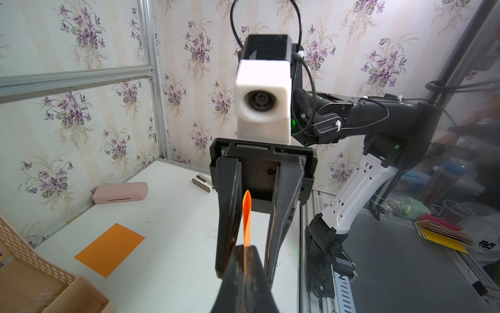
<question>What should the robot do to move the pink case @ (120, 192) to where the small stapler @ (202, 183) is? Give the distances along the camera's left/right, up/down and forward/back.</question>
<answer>Right 10.9 inches / up 0.6 inches / forward 3.8 inches.</answer>
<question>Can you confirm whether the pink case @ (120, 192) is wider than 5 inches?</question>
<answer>No.</answer>
